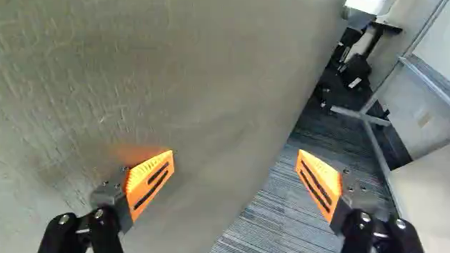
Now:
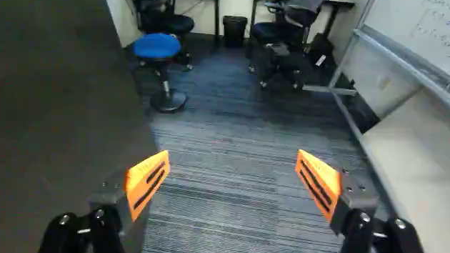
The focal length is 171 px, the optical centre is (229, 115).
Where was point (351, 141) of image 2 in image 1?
[375, 176]
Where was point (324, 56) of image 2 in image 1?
[359, 79]
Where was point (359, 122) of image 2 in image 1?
[388, 157]
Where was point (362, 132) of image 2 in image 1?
[390, 169]
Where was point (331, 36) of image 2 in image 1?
[369, 59]
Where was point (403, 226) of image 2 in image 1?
on the gripper
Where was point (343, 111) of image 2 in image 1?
[372, 141]
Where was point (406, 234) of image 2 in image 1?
on the gripper
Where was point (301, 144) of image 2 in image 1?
hidden
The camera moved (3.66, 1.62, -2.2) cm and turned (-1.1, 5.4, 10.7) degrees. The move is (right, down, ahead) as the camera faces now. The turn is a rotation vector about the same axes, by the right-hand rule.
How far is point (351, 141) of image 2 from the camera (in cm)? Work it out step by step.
In image 1: (375, 176)
Lens distortion: small
With the camera's turn undone = (375, 176) rotated by (1.1, -5.4, -10.7) degrees = (356, 144)
Shift in x = 356 - 351 = 5 px, too small to triangulate
Estimated depth: about 134.2 cm
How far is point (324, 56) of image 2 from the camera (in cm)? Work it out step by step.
In image 1: (359, 79)
Lens distortion: small
With the camera's turn undone = (359, 79) rotated by (1.1, -5.4, -10.7) degrees = (327, 57)
Shift in x = 327 - 324 = 3 px, too small to triangulate
Estimated depth: about 224.3 cm
